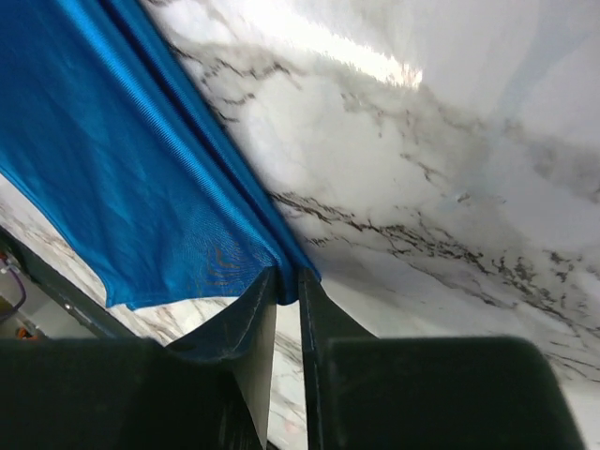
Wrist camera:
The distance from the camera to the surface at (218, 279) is 19.9 cm.
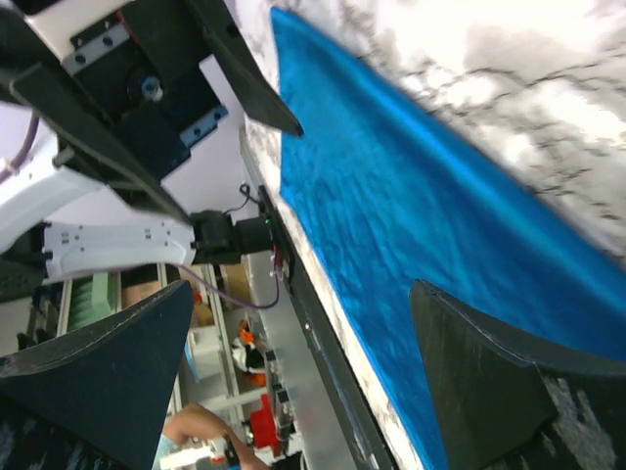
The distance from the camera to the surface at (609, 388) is 4.8 cm.
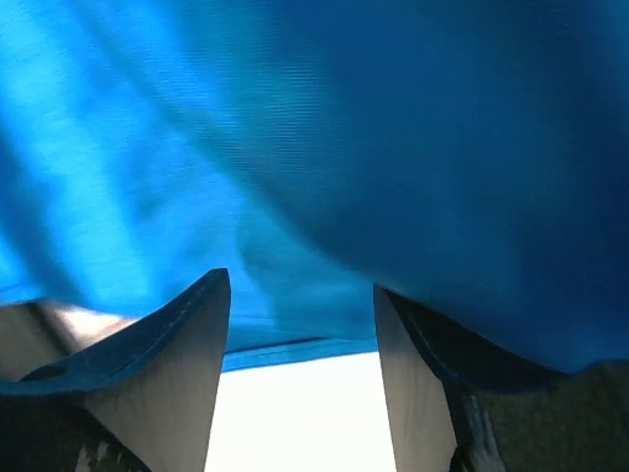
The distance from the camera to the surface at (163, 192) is 14.9 cm.
